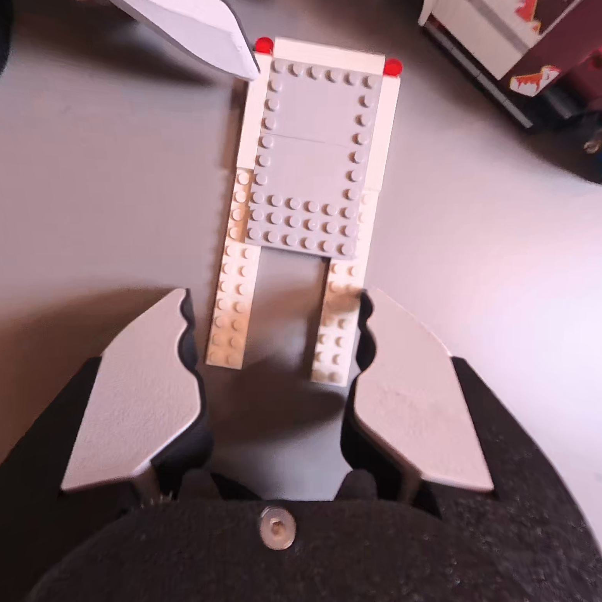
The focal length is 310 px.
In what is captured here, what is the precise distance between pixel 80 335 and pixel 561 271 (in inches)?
8.86

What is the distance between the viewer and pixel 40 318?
0.135 metres

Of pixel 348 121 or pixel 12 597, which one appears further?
pixel 348 121

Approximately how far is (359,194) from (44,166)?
14.3 centimetres

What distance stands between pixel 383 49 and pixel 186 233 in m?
0.122

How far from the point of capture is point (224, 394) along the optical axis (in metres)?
0.143

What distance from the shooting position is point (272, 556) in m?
0.045

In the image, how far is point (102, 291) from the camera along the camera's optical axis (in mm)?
137

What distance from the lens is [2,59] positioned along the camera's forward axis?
131 mm

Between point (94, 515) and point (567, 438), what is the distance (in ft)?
0.637

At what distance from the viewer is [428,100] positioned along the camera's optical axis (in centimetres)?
14.9

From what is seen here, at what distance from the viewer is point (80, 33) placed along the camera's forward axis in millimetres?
135

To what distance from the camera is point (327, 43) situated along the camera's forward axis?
5.72 inches

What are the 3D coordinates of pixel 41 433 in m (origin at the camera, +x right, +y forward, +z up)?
(-0.057, 0.063, -0.029)

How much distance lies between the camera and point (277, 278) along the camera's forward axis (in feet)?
0.474

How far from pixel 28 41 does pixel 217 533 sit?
8.12 inches

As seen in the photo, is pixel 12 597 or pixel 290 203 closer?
pixel 12 597

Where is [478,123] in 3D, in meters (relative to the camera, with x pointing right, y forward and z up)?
(0.079, 0.151, 0.081)

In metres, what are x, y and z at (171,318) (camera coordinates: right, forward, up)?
(-0.044, 0.101, -0.006)

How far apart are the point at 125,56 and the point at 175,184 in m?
0.060

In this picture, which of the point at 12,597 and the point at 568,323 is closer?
the point at 12,597
